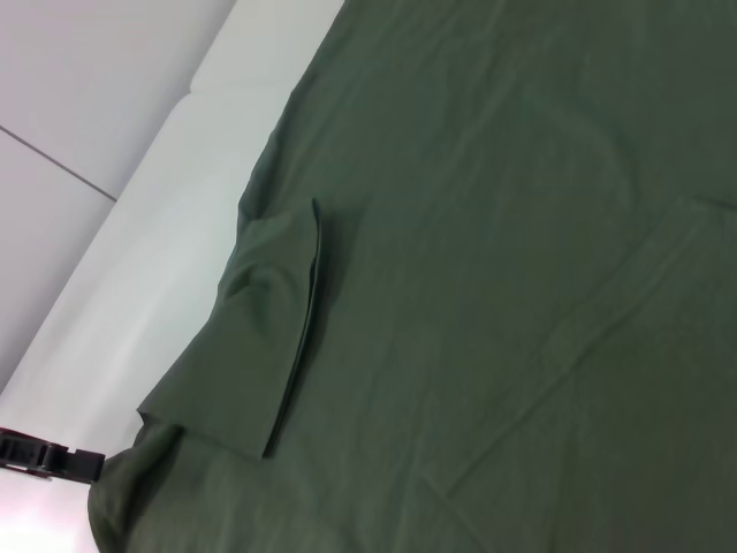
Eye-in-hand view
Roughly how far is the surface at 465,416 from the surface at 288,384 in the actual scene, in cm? 14.6 centimetres.
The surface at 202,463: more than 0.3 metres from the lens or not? Yes.
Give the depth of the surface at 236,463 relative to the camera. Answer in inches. 18.1 inches.
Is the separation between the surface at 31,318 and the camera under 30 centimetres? No.
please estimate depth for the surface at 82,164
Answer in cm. 85.9 centimetres.
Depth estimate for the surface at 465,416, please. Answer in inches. 14.1 inches.
